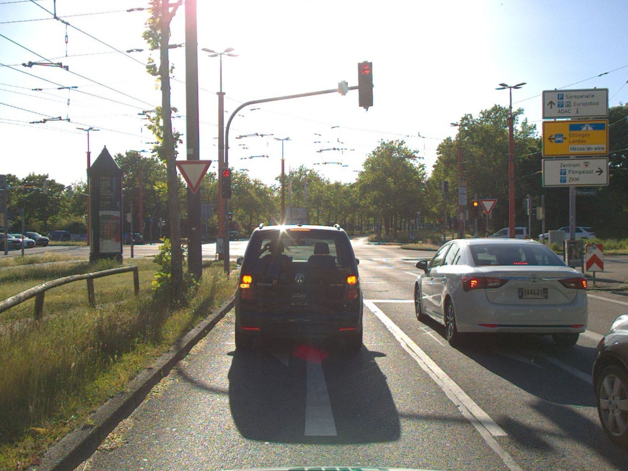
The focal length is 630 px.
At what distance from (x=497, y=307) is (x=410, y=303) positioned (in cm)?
618

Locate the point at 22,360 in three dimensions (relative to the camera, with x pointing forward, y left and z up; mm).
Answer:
(5555, 2571, -1054)

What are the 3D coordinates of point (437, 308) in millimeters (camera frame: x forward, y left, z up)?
(10312, -1997, -1130)

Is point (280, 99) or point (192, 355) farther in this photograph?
point (280, 99)

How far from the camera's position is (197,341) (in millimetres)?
8600

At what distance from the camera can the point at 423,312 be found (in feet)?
38.0

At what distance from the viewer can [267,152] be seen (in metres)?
32.5

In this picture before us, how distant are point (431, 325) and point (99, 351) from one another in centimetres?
609

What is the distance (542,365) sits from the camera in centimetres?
757

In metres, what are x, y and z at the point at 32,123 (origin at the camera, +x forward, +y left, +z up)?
(22.06, 9.88, 3.74)

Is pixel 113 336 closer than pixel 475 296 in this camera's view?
Yes

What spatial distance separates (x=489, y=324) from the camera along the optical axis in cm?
822

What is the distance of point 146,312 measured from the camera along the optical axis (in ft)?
31.2

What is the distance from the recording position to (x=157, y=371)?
21.0 feet

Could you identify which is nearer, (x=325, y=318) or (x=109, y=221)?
(x=325, y=318)

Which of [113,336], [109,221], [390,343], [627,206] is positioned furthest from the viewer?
[627,206]

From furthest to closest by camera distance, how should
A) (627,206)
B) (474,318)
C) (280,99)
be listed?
(627,206)
(280,99)
(474,318)

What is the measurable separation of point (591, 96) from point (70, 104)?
18.1 metres

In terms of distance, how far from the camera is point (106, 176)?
29590 millimetres

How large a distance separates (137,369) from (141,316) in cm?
296

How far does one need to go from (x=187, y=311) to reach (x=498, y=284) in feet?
18.4

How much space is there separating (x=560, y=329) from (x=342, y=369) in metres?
2.92

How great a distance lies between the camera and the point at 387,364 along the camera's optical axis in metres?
7.76
